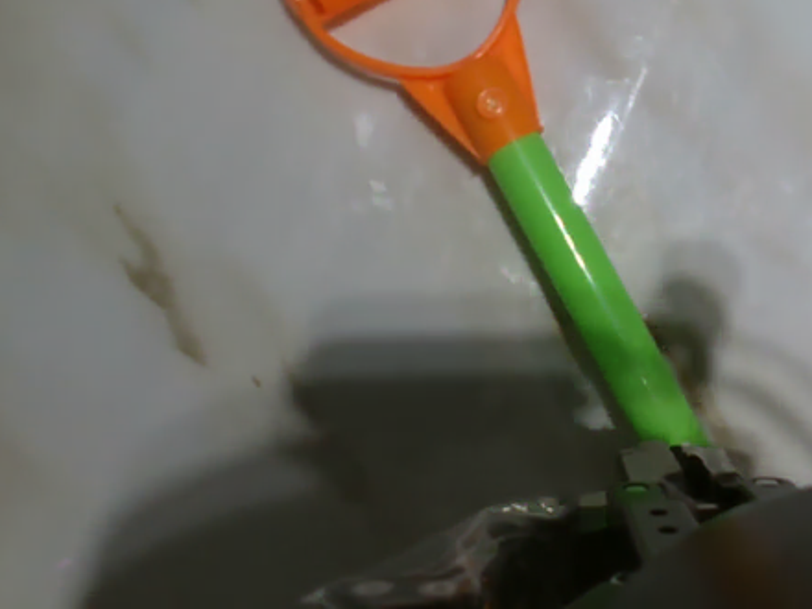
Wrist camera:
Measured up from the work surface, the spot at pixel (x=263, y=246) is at 0.0 cm.
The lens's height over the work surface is 27.6 cm.
